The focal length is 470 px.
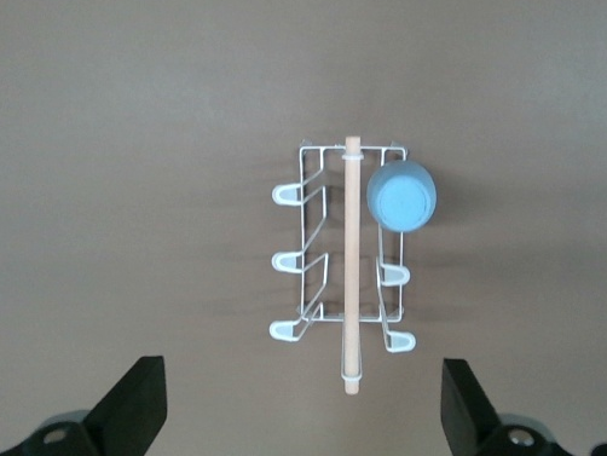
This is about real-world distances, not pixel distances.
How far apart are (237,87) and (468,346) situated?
45.3cm

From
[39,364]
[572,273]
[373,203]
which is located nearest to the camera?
[373,203]

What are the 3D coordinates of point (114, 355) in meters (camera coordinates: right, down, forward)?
(-0.264, 0.177, 0.679)

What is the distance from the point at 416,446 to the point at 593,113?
50.1cm

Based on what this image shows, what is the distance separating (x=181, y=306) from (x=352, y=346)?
0.291 m

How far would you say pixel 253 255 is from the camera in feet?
2.061

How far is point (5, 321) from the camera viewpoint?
686 millimetres

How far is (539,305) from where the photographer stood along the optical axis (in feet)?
1.967

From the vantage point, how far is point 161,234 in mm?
636

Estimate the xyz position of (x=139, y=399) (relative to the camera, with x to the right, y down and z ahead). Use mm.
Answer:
(-45, 48, 135)

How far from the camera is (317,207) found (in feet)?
1.979

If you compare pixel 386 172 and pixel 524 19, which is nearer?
pixel 386 172

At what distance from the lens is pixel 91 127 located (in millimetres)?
618

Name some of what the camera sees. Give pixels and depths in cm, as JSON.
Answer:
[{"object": "cup", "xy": [402, 196], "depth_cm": 43.4}]

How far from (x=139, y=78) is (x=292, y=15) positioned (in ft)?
0.684

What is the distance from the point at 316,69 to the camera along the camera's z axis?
572mm

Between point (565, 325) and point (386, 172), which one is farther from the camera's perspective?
point (565, 325)

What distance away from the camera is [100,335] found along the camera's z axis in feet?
2.214
